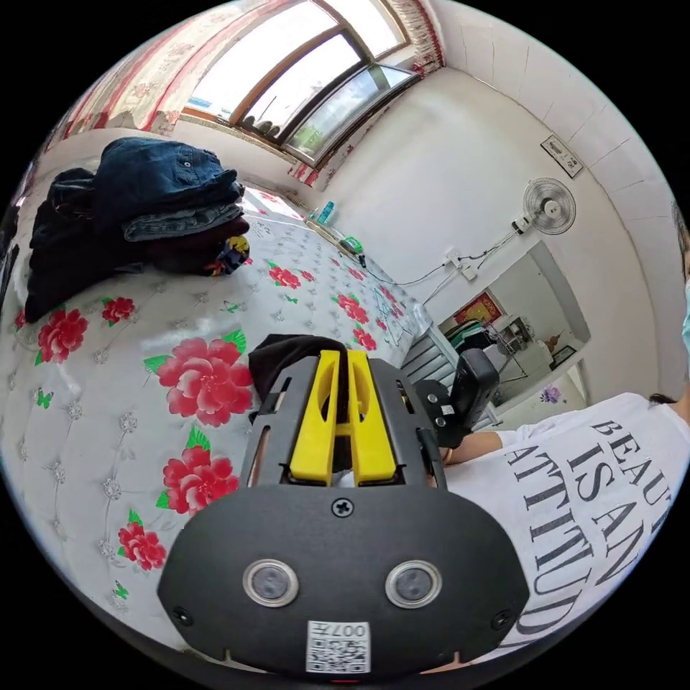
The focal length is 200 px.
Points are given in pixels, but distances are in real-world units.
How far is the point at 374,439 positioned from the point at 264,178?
211.8 centimetres

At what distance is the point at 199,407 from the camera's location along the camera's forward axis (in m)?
0.29

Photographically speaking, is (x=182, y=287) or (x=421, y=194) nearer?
(x=182, y=287)

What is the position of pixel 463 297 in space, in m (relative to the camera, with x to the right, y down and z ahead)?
(0.967, -0.457, 1.503)

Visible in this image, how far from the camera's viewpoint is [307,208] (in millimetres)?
1710

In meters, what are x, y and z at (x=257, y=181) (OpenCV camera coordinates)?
(-0.783, -1.481, 1.289)

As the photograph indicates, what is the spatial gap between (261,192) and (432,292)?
5.518 ft

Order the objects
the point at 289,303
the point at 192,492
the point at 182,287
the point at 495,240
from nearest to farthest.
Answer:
the point at 192,492, the point at 182,287, the point at 289,303, the point at 495,240

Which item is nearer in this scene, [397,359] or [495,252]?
[397,359]

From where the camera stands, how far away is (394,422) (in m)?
0.08

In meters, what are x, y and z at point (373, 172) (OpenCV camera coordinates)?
(0.224, -1.552, 1.348)

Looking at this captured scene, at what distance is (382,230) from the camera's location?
5.157 feet

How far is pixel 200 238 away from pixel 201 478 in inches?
20.62

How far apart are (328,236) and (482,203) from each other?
127.0 centimetres

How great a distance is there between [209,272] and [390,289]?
1432 mm

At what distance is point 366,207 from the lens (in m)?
1.53

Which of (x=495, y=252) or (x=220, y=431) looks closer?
(x=220, y=431)

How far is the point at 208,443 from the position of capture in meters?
0.27

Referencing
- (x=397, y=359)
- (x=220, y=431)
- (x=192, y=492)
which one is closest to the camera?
(x=192, y=492)

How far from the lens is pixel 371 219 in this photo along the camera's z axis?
61.48 inches

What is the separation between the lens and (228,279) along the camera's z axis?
20.59 inches

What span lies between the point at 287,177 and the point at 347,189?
0.59 meters

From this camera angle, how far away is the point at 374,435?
74mm
